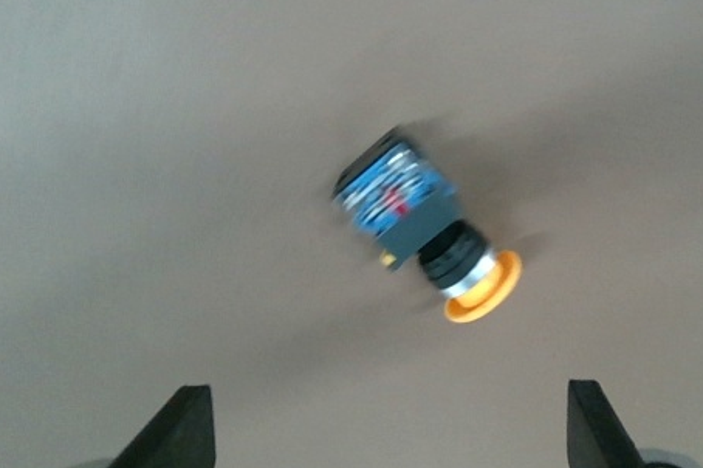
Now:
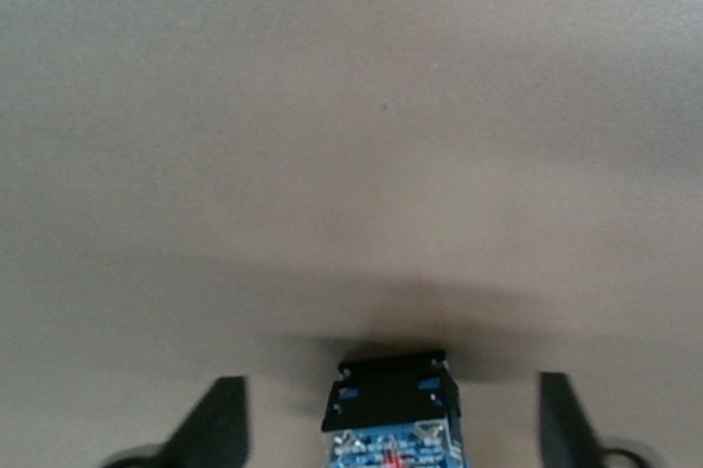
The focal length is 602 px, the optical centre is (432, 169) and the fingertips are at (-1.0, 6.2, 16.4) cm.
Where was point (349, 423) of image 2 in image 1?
[345, 185]
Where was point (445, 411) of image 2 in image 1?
[402, 141]
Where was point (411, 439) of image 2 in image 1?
[388, 169]
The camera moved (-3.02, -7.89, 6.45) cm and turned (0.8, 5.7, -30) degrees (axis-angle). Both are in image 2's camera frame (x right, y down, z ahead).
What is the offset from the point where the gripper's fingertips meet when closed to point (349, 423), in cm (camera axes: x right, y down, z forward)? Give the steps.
Same point in image 1: (345, 185)
Lens distortion: small
Without the rotation = (345, 185) rotated by (-0.8, -5.7, 30) degrees = (287, 131)
Shift in y = 131 - 423 = -292 px
Pixels from centre = 131 - 169 = -38 px
Depth = (focal length * move down - pixels from centre * move ahead) / shift = (602 * (-7.89) - (-38) * 6.45) / (-292) = (-4749.78 - (-245.1)) / (-292) = -4504.68 / (-292) = 15.4 cm
Right of the camera = (x - centre x) * depth / focal length = (349 - 432) * 15.4 / 602 = -2.1 cm
Down from the camera = (y - centre y) * depth / focal length = (423 - 169) * 15.4 / 602 = 6.5 cm
From the fingertips = (right, down, depth) - fingertips = (-2.1, 6.5, 15.4) - (-1.0, 6.2, 16.4) = (-1.1, 0.3, -1.0) cm
Between the fingers? yes
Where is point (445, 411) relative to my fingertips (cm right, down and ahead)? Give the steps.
Same point in image 1: (402, 141)
Lens distortion: small
Without the rotation = (402, 141) rotated by (-0.8, -5.7, 30) degrees = (360, 122)
Shift in y = 122 - 411 = -289 px
Pixels from centre = 122 - 169 = -47 px
Depth = (focal length * move down - pixels from centre * move ahead) / shift = (602 * (-7.89) - (-47) * 6.45) / (-289) = (-4749.78 - (-303.15)) / (-289) = -4446.63 / (-289) = 15.4 cm
Right of the camera = (x - centre x) * depth / focal length = (445 - 432) * 15.4 / 602 = 0.3 cm
Down from the camera = (y - centre y) * depth / focal length = (411 - 169) * 15.4 / 602 = 6.2 cm
From the fingertips = (right, down, depth) - fingertips = (0.3, 6.2, 15.4) - (-1.0, 6.2, 16.4) = (1.3, 0.0, -1.0) cm
Between the fingers? yes
